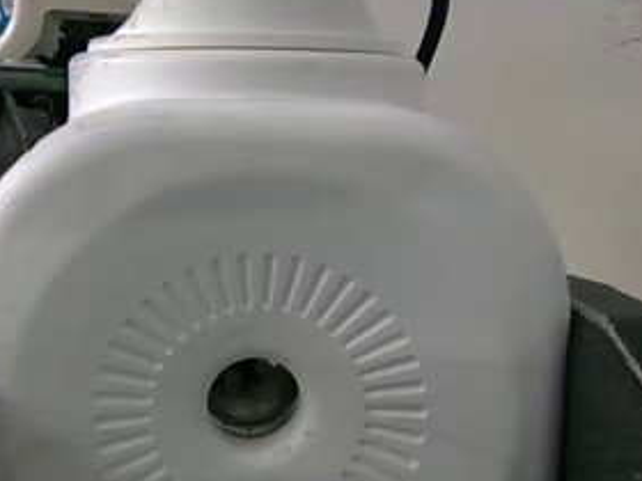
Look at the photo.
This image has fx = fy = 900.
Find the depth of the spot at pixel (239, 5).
In camera coordinates, the spot at pixel (239, 5) has a depth of 3.3 inches.
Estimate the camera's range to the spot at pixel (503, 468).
From where the picture was taken, the spot at pixel (503, 468) is about 3.3 inches away.
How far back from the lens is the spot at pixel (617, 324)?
The spot at pixel (617, 324) lies at roughly 3.3 inches from the camera.
